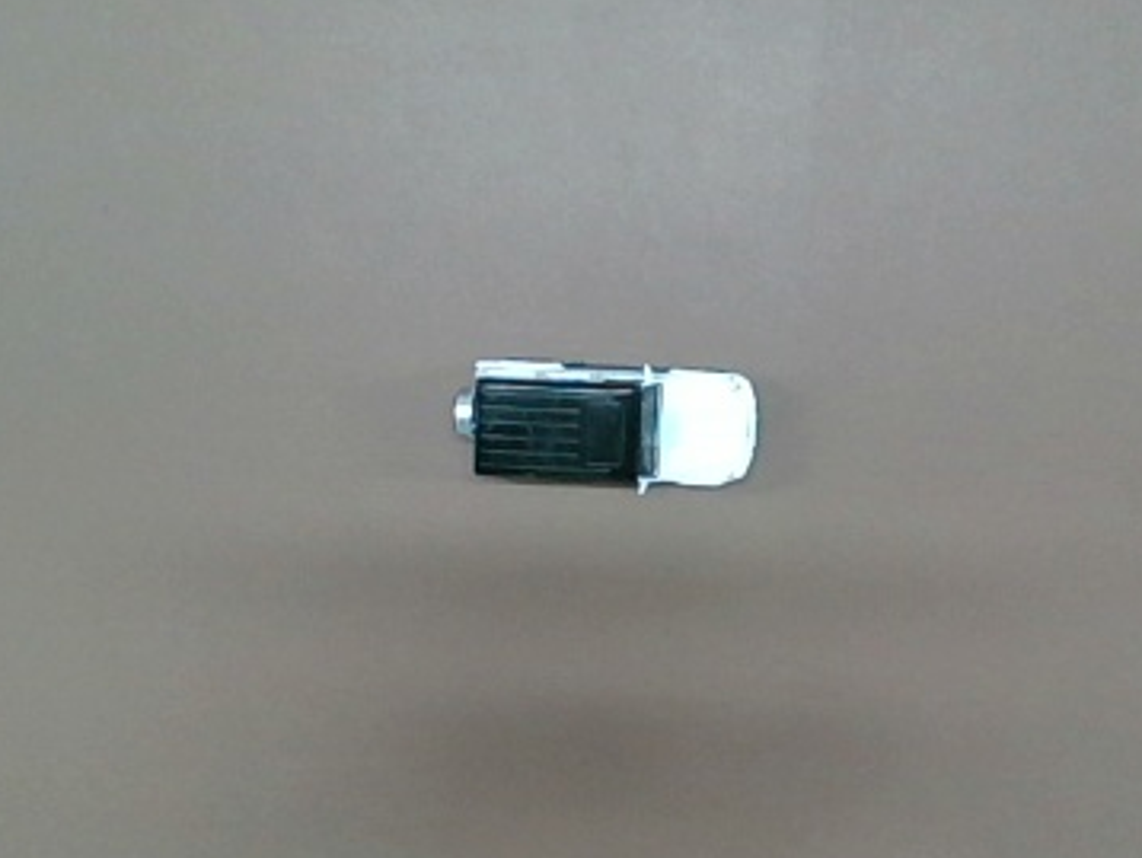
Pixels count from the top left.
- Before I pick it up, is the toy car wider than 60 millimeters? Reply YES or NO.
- NO.
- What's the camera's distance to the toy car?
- Somewhere near 534 millimeters.
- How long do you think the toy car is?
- 131 millimeters.
